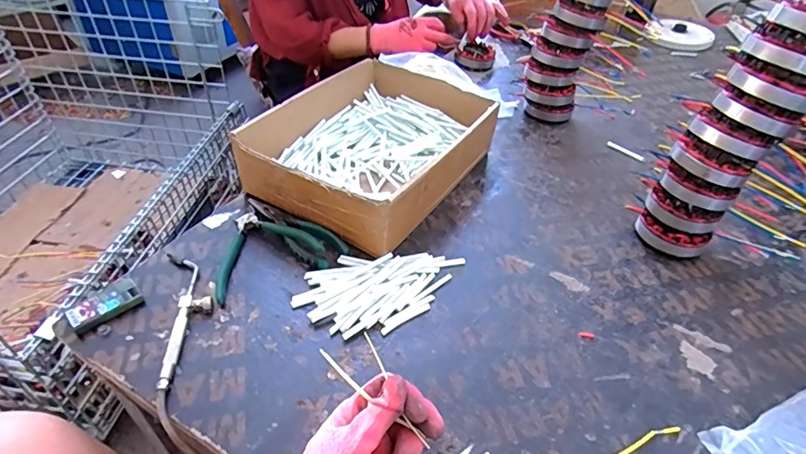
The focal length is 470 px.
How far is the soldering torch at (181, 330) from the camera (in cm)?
49.1
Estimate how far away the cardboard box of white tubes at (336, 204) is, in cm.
68.2
